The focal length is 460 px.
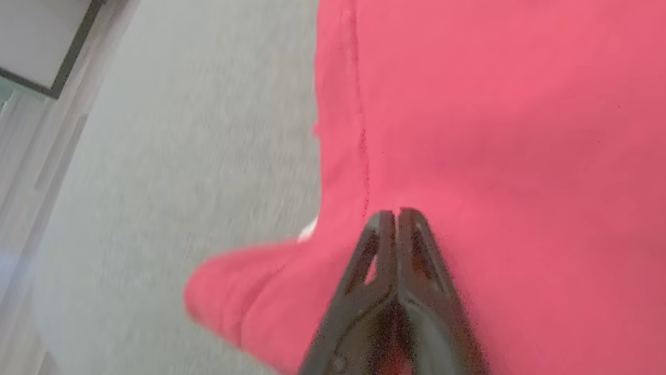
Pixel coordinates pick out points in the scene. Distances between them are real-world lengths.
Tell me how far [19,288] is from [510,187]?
1785mm

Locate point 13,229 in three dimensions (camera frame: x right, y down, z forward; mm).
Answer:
(-1141, 151, 1769)

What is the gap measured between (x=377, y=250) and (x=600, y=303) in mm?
41

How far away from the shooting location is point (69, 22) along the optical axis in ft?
6.454

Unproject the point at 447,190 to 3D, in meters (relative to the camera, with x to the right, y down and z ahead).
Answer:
(0.025, 0.001, 0.099)

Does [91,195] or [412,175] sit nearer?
[412,175]

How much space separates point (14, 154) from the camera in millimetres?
2098

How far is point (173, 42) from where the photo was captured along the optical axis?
0.356m

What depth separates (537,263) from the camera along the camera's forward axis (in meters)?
0.080

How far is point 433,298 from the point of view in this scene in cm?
7.5

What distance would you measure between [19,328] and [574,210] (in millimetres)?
1683

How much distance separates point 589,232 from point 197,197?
21.1 centimetres

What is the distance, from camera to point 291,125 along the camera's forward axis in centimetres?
20.4

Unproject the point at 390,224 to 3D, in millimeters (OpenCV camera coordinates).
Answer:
(12, 8, 95)

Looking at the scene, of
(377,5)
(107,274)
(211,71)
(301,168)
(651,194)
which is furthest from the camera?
(107,274)

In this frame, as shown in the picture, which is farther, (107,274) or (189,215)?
(107,274)

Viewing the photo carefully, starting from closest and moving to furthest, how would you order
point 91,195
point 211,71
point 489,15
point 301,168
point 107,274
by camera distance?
point 489,15
point 301,168
point 211,71
point 107,274
point 91,195

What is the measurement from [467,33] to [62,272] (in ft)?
1.309

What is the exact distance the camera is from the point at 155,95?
34.5 centimetres

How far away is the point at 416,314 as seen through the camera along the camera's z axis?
0.240ft

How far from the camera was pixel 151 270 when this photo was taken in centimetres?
27.4

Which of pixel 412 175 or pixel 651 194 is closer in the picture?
pixel 651 194

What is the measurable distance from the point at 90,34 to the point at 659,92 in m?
2.253
